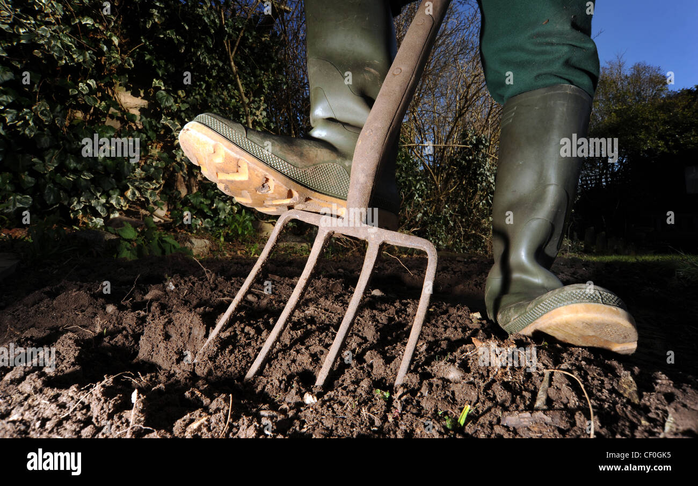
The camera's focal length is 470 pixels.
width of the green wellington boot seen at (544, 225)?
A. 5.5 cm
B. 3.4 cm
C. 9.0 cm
C
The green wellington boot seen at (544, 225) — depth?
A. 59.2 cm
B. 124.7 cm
A
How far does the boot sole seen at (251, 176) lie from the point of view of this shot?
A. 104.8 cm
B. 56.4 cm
B
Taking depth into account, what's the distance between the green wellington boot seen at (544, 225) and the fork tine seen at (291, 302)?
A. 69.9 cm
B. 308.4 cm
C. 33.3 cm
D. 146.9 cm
C
